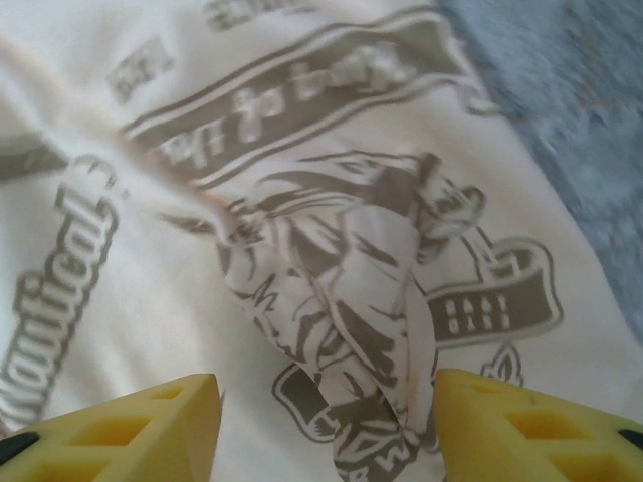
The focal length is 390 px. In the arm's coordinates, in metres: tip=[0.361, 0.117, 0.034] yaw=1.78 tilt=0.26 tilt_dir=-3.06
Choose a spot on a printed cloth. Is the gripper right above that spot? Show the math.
Printed cloth: at (341, 290)
Going straight down, the gripper lands at: (327, 389)
Error right in the picture ~ 0.003 m
Error up in the picture ~ 0.026 m
Picture right, in the arm's axes = (cos(yaw), sin(yaw)) = (cos(1.78), sin(1.78)) = (-0.208, 0.978)
Picture up, in the arm's axes = (-sin(yaw), cos(yaw)) = (-0.978, -0.208)
Move = error right * picture right + error up * picture up = 0.003 * (-0.208, 0.978) + 0.026 * (-0.978, -0.208) = (-0.026, -0.002) m
Target = tip + move = (0.361, 0.117) + (-0.026, -0.002) = (0.335, 0.115) m
Length of the move = sqrt((-0.026)**2 + (-0.002)**2) = 0.026 m
Lined up (within 0.02 m)? 0.026 >= 0.02, so no
